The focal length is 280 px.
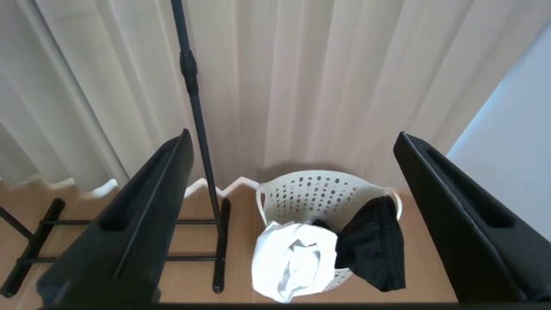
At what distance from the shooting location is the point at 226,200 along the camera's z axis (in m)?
1.317

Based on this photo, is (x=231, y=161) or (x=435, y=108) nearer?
(x=435, y=108)

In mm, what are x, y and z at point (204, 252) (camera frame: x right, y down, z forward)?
(-298, 404, 1163)

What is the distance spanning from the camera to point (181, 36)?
530 mm

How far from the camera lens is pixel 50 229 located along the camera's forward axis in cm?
118.9

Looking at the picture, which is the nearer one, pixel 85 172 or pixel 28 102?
pixel 28 102

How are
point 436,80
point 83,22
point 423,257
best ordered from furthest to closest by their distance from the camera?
point 423,257 > point 436,80 > point 83,22

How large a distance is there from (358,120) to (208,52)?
0.592 metres

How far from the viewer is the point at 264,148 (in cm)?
117.1

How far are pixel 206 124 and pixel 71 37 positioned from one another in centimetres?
47.3

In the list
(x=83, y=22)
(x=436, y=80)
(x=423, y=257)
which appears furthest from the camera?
(x=423, y=257)

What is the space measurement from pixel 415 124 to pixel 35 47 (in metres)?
1.317

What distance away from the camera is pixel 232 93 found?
100.4cm

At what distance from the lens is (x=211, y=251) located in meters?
1.170

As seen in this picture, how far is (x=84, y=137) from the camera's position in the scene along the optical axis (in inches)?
44.19

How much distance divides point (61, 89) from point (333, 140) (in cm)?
101.9

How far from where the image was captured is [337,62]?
0.876m

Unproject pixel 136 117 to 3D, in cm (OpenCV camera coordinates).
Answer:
(-52.6, -14.3, 105.1)

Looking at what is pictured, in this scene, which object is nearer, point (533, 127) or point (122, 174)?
point (533, 127)

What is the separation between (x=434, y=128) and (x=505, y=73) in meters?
0.283

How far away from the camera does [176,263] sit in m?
1.126

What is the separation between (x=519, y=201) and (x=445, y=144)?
0.352 metres

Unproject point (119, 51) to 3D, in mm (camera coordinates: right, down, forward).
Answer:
(-480, -319, 850)
